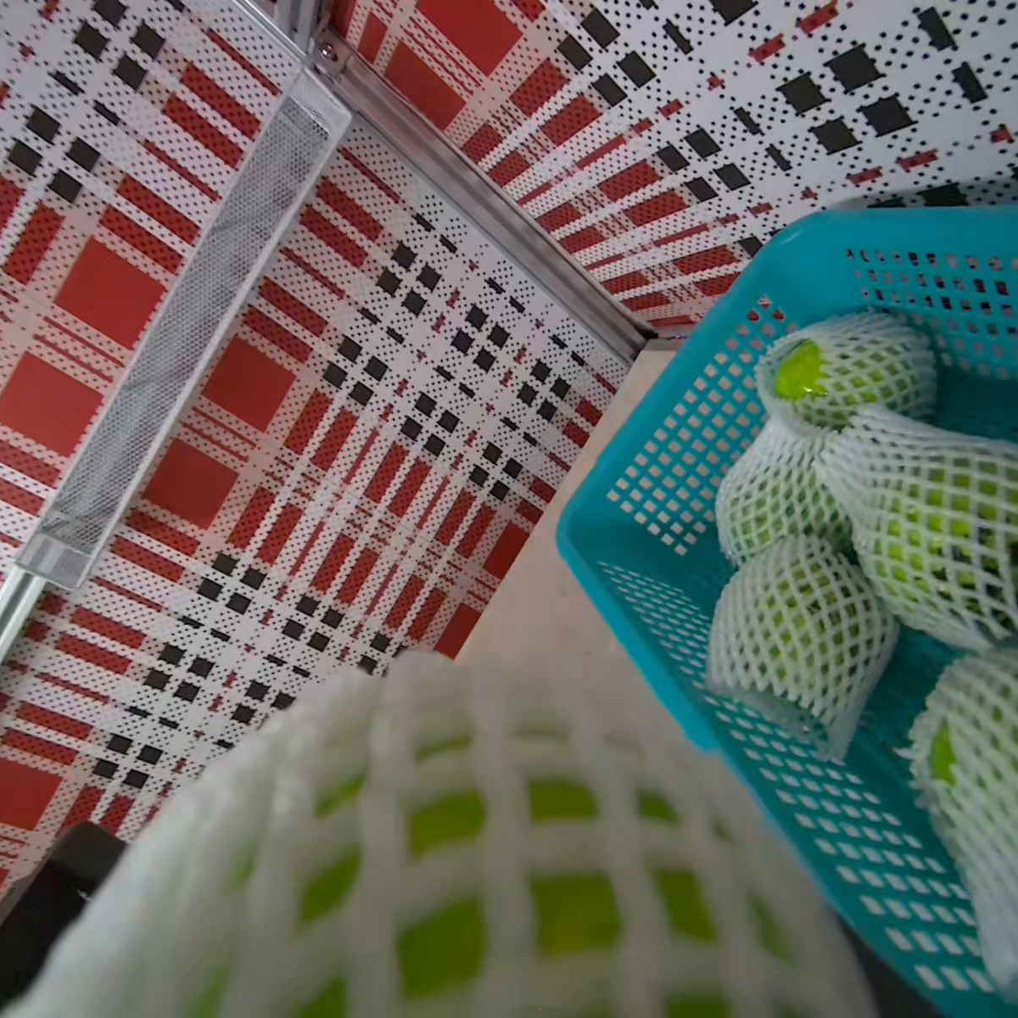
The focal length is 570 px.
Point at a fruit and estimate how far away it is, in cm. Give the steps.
Location: (800, 645)
Edge pixels: (761, 712), (847, 561)
Size in pixels = √((847 − 761)² + (712 − 561)²) = 174 px
Real size ≈ 8.7 cm
Distance from the camera = focal length × real size ÷ size in pixels = 570 × 8.7 ÷ 174 = 28.5 cm
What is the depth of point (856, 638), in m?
0.271
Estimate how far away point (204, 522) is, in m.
0.602
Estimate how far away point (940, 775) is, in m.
0.213
